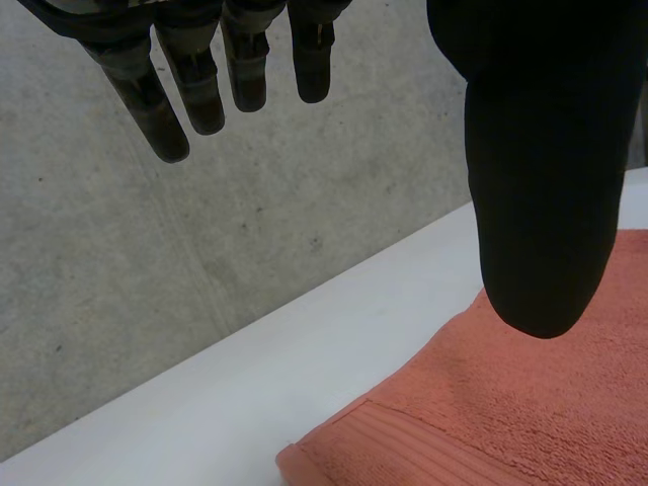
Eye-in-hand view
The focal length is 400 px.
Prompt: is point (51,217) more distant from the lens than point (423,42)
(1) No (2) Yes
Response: (1)

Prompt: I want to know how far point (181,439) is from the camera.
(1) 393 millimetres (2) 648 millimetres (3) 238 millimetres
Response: (1)

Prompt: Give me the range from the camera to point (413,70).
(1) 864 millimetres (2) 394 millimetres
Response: (1)

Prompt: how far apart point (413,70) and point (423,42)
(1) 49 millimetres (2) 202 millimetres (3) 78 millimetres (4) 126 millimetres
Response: (3)

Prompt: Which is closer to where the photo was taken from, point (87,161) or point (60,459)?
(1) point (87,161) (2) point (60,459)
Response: (2)

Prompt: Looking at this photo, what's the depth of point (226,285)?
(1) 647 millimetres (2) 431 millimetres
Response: (1)

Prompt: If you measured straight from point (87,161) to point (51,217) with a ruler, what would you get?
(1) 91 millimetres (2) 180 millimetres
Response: (1)

